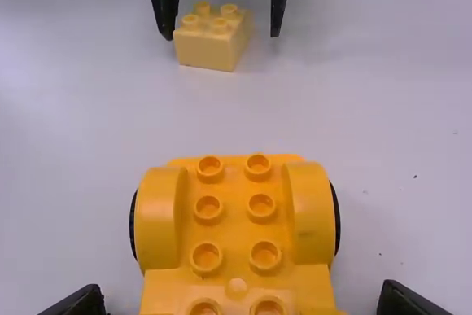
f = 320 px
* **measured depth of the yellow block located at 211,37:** 17 centimetres
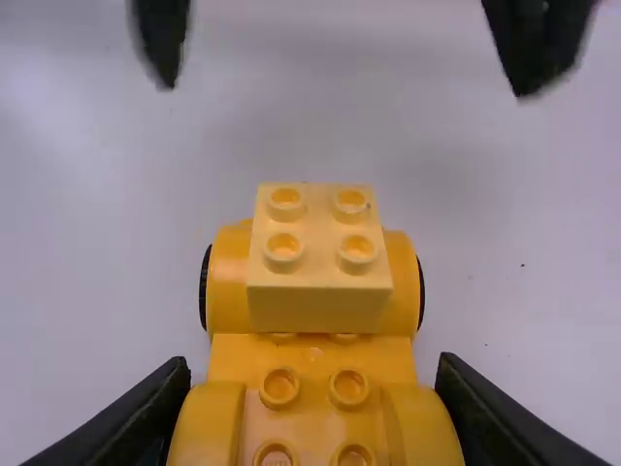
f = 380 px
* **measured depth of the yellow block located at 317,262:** 9 centimetres
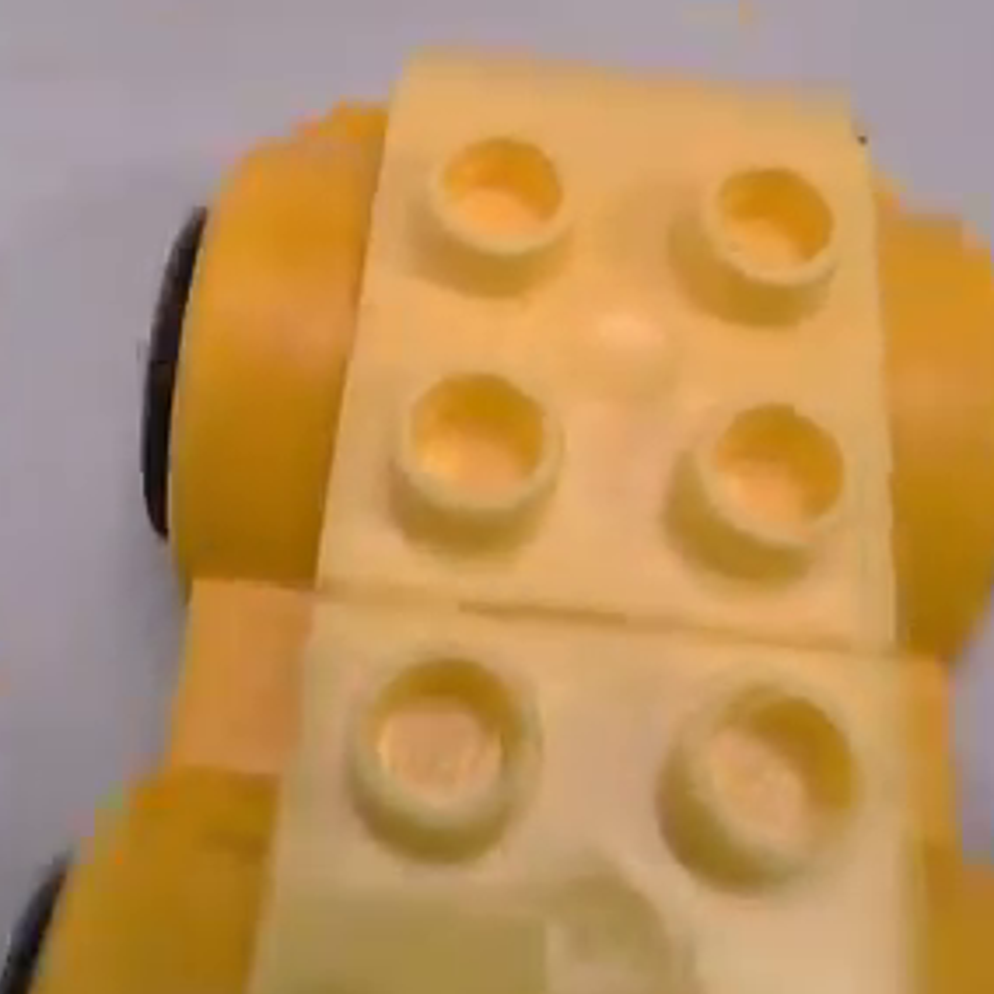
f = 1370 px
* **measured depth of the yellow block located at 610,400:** 8 centimetres
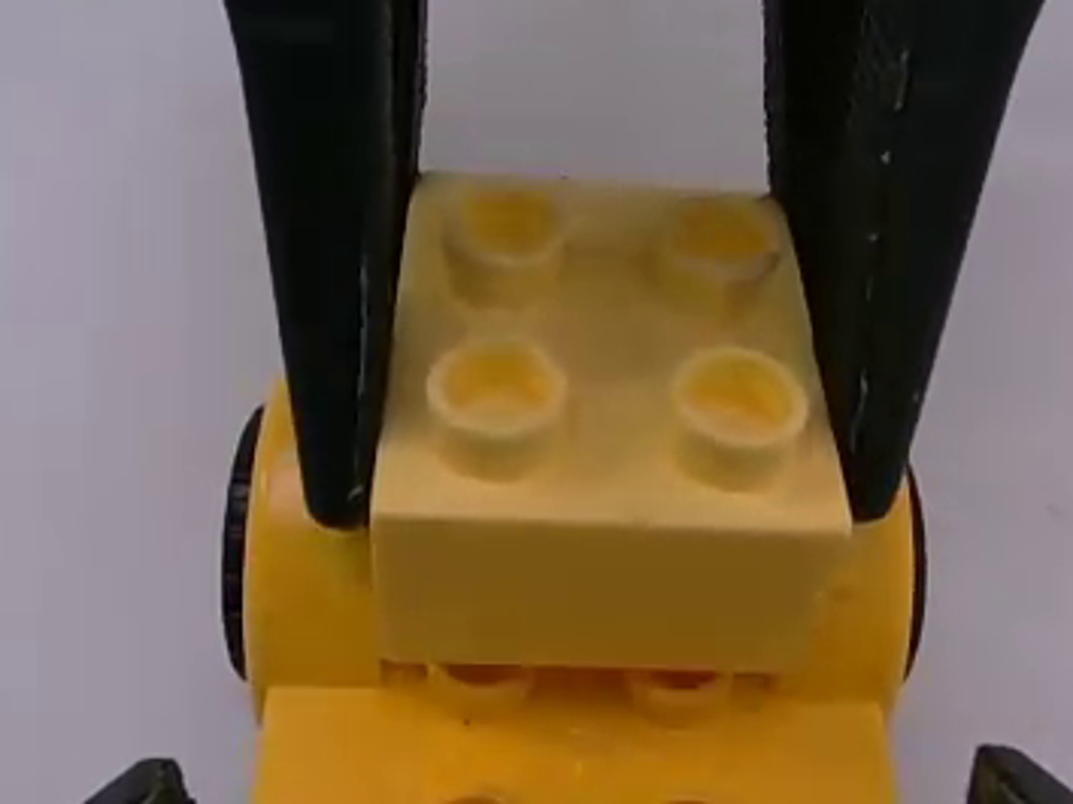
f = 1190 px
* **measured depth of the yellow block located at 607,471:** 8 centimetres
